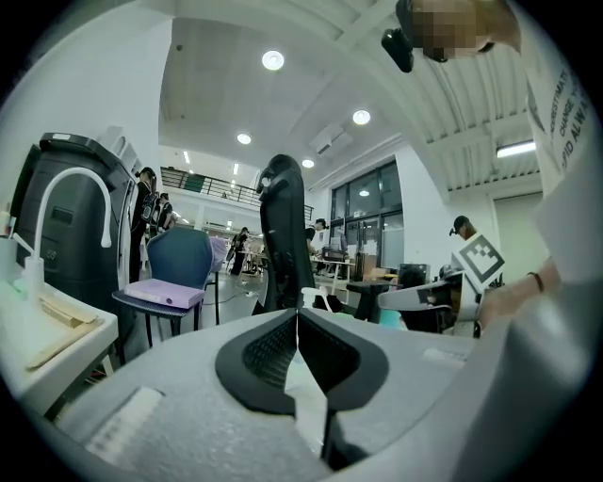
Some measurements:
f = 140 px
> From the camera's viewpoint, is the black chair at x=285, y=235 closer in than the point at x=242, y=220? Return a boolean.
true
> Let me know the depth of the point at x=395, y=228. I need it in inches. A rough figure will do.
163 inches from the camera.
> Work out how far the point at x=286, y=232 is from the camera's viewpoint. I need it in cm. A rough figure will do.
Its depth is about 50 centimeters.
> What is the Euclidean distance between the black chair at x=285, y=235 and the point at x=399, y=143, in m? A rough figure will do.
I'd say 5.54 meters.
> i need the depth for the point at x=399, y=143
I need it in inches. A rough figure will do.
Estimated at 142 inches.
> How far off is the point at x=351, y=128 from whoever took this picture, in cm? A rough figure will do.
Approximately 398 centimeters.
